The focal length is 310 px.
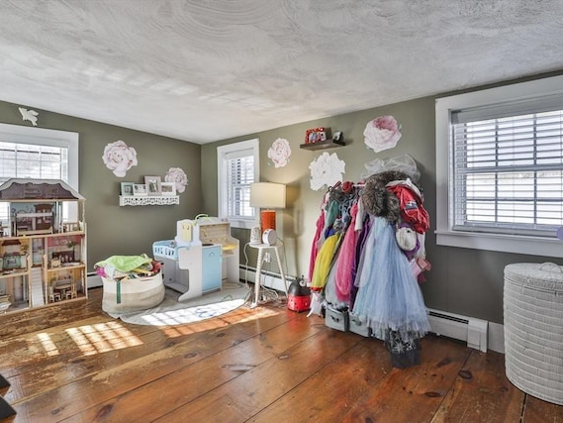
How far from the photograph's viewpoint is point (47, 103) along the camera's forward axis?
3.26m

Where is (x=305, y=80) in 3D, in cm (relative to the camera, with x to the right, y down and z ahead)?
(18, -100, 237)

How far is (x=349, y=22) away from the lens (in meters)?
1.59

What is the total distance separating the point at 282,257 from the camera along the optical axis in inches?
151

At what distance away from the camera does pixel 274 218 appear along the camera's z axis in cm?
352

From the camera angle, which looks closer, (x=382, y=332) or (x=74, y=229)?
(x=382, y=332)

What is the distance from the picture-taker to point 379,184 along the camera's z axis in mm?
2322

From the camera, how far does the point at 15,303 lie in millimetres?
3267

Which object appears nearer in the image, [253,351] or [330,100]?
[253,351]

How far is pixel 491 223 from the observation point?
7.84 feet

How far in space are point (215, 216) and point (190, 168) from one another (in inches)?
32.7

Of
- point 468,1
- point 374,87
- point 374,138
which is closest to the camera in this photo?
point 468,1

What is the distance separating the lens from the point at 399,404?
1719mm

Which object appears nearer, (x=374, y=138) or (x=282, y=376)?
(x=282, y=376)

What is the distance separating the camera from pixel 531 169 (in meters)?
2.19

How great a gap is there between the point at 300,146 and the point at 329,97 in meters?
0.77

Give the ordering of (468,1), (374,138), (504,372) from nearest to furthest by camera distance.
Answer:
(468,1) → (504,372) → (374,138)

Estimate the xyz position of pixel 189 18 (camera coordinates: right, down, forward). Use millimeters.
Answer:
(-471, -990, 1609)

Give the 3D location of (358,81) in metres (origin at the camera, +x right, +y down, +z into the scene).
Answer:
(0.59, -0.99, 2.36)

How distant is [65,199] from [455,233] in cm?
379

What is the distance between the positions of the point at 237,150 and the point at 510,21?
334 cm

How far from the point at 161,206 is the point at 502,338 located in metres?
4.18

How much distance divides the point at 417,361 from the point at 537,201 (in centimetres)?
143
